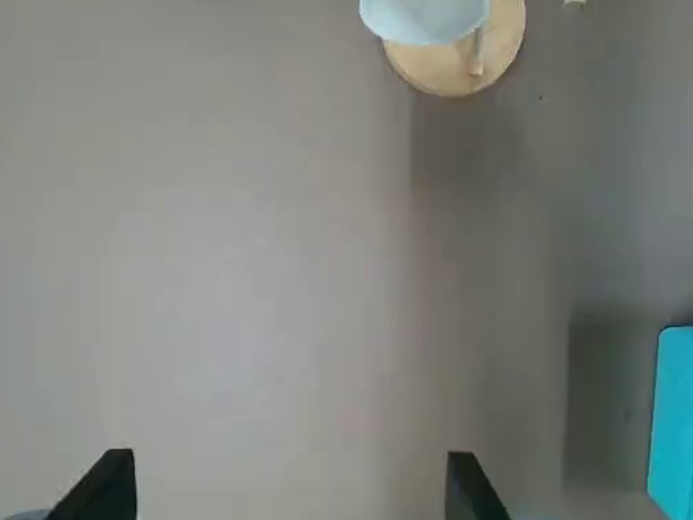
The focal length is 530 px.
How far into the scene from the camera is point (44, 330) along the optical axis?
1.985 feet

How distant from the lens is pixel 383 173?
1.962 ft

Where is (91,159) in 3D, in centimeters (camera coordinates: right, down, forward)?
(-28.5, -11.2, 58.2)

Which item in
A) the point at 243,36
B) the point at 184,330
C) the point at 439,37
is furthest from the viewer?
the point at 184,330

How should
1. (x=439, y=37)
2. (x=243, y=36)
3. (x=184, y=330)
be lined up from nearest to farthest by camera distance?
(x=439, y=37) → (x=243, y=36) → (x=184, y=330)

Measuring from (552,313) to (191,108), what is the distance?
0.474 meters

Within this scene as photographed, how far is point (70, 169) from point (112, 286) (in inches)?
5.48

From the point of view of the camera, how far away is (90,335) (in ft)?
1.996

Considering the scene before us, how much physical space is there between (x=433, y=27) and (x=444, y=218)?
0.811ft

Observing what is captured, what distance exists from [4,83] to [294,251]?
36.6 cm

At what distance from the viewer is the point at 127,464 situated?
12.9 cm

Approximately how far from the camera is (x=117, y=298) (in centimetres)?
60.4

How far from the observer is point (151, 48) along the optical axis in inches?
22.41

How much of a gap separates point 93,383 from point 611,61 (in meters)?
0.695

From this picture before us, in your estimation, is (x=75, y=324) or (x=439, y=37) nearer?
(x=439, y=37)

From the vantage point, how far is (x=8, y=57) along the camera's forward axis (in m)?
0.563

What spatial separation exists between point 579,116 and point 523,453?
0.404 meters

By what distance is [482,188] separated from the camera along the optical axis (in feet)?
1.984

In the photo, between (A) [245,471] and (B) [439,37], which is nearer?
(B) [439,37]

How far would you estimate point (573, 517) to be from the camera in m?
0.668

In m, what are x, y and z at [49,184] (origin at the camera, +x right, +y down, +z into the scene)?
(-0.335, -0.085, 0.583)

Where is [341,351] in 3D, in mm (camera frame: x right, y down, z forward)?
(-7, 109, 624)
